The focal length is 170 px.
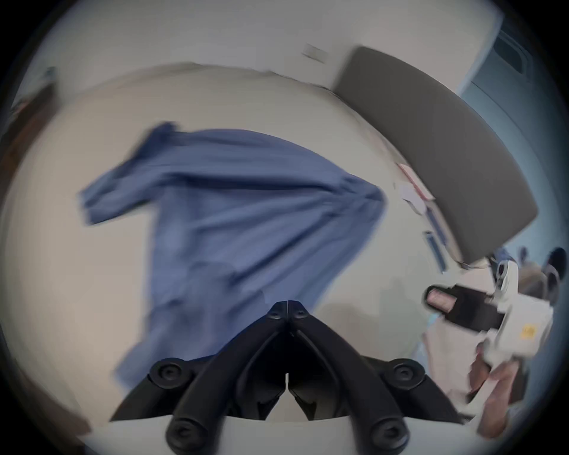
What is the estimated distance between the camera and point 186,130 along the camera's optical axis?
0.344 metres

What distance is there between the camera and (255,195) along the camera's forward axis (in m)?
0.282

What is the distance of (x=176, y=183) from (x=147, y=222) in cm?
8.3

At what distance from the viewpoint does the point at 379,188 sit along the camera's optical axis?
1.447ft

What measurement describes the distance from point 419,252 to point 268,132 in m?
0.530

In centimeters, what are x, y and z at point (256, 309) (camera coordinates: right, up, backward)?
(-3.4, -10.1, -18.9)

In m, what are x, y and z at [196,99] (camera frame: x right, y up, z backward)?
(-0.341, 0.493, -0.471)

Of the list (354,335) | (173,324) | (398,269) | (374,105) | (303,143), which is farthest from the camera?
(374,105)

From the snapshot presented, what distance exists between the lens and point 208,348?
0.474 ft

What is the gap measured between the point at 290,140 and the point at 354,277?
1.271ft

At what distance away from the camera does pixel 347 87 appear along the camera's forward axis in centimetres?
102.9

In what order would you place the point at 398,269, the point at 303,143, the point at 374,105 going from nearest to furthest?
1. the point at 398,269
2. the point at 303,143
3. the point at 374,105

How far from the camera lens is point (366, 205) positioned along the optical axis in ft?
1.212

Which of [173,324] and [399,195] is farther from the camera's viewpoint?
[399,195]

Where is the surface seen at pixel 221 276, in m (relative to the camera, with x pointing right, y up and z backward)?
(-0.078, -0.060, -0.194)

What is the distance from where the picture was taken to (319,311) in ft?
0.682

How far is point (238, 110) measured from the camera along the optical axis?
1.577 feet

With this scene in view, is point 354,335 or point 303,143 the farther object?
point 303,143

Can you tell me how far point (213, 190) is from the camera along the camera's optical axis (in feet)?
0.860

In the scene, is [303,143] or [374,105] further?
[374,105]

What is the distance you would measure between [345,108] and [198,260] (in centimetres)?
141.4

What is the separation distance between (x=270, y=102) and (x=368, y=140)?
49.7 cm

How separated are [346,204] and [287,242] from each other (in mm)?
171
